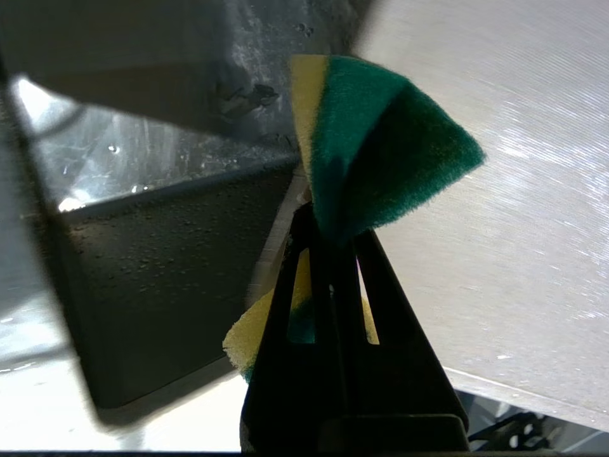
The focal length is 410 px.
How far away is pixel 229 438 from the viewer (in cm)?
23.7

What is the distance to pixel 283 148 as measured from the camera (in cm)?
44.8

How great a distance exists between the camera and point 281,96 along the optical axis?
0.43 m

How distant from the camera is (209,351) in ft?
0.78
